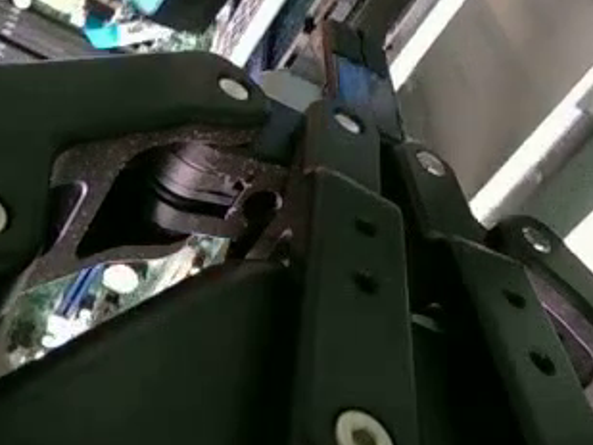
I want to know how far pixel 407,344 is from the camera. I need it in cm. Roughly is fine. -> Depth: 8 centimetres.
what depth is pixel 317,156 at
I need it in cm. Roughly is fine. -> It's about 11 centimetres away.
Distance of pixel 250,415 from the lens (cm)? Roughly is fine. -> Its depth is about 7 centimetres.
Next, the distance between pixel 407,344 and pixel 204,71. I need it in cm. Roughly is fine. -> It's about 5 centimetres.
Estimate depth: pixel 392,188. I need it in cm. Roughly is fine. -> 12 centimetres, roughly.
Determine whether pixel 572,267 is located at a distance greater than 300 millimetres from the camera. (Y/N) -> N.
